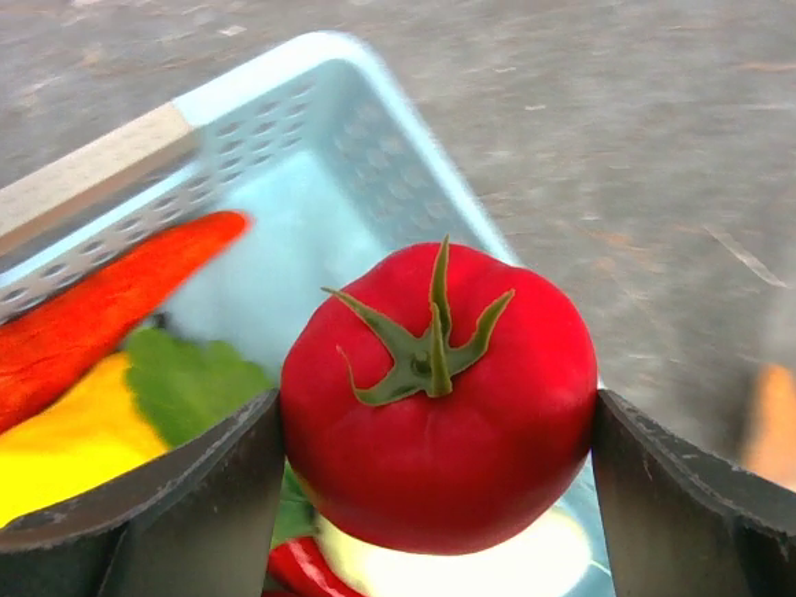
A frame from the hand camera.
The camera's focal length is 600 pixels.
the depth move for the red toy fruit at (441, 384) to reach the light-blue basket at (295, 143), relative to the camera, is farther
If the light-blue basket at (295, 143) were picked up and set down at the red toy fruit at (441, 384), it would have traveled across the image to the right.
the on-screen vertical direction for getting the red toy fruit at (441, 384) to the light-blue basket at (295, 143) is up
